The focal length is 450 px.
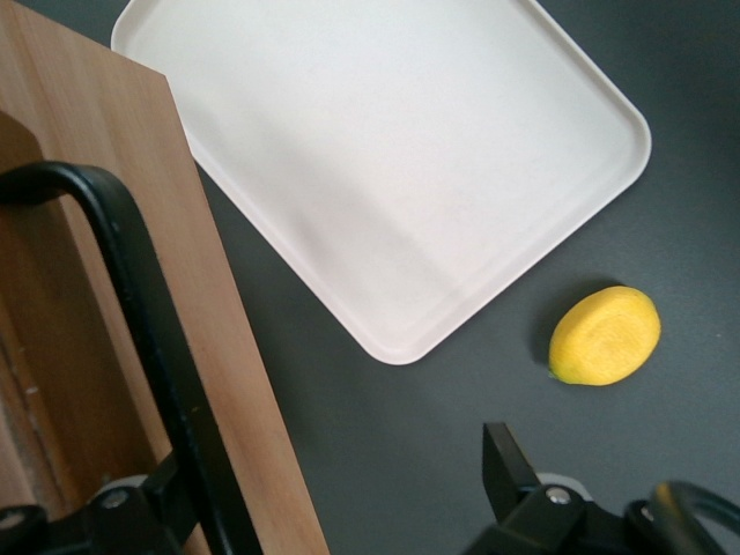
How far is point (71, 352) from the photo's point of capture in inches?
4.99

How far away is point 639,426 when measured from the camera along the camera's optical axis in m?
0.354

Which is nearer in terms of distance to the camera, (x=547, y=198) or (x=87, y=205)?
(x=87, y=205)

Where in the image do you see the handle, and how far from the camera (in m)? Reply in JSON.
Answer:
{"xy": [126, 300], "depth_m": 0.106}

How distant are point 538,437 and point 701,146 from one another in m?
0.254

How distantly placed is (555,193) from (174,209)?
0.882ft

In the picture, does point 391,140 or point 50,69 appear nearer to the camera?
point 50,69

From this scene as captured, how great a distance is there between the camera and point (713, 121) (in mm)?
310

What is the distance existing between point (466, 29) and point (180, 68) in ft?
0.784

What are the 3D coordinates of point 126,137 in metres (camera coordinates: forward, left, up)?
(0.177, 0.100, 0.056)

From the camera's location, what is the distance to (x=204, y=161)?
1.266 feet

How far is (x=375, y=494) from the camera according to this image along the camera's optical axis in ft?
1.348

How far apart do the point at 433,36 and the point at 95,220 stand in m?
0.305

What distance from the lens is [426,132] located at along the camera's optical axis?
0.347 m

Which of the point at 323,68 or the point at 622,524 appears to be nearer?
the point at 622,524

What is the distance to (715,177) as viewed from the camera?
1.035ft

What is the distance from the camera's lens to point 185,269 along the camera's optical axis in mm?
187

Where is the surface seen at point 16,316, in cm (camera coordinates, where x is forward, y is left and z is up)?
(11.6, 9.4, -1.0)
